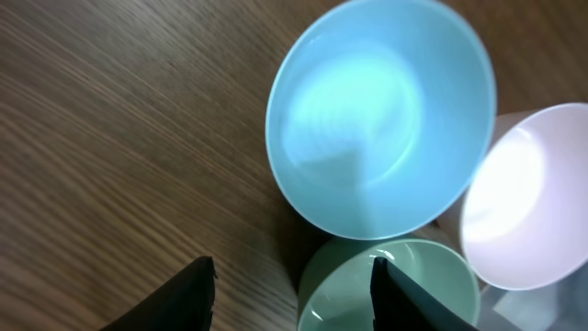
<question>Please tell me the depth of the light blue bowl near (381, 116) as seen from the camera.</question>
<answer>19.1 cm from the camera.</answer>
<question>Could you work out the distance between the pink bowl near (527, 207) and the light blue bowl near (381, 116)?</question>
<answer>Best guess: 14.2 cm.</answer>
<question>Please determine whether the pink bowl near (527, 207) is closer to the camera than the spot at pixel (199, 51).</question>
<answer>no</answer>
<question>Can you tell how far the green bowl near (435, 268) is from the camera?</question>
<answer>Roughly 20.5 cm from the viewpoint.</answer>
<question>Does the camera see the spot at pixel (87, 133) from a shorter distance than the spot at pixel (507, 284)?</question>
<answer>yes</answer>
